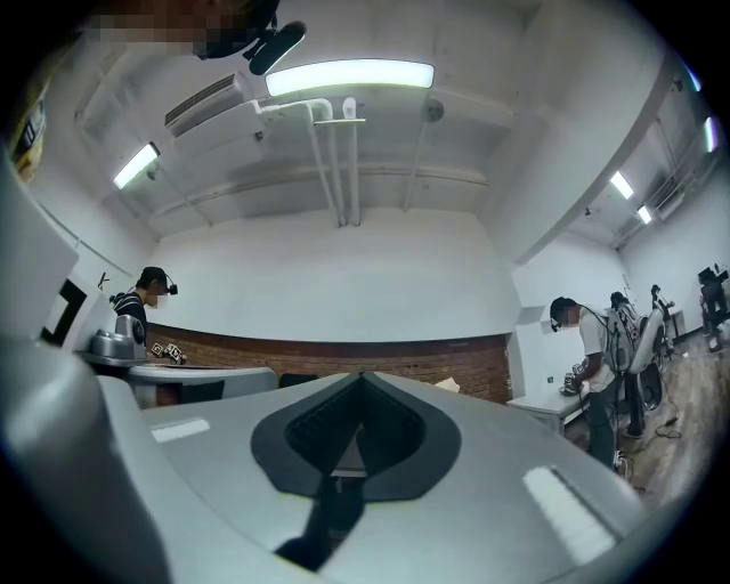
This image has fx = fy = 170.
Please report the distance between the lens and pixel (406, 339).

Along the camera's viewing axis, pixel (406, 339) is 1.51 m out.

So how far away from us is pixel (208, 284) in this picture?

The range from the camera to pixel (208, 284) is 1.73 m.

4 m: is pixel (479, 176) farther than that from the camera? Reply YES or NO.

NO

